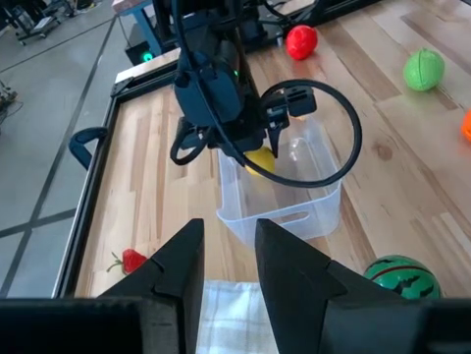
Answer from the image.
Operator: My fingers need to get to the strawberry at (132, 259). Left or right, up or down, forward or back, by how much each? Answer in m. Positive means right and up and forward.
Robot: (-0.117, -0.208, 0.295)
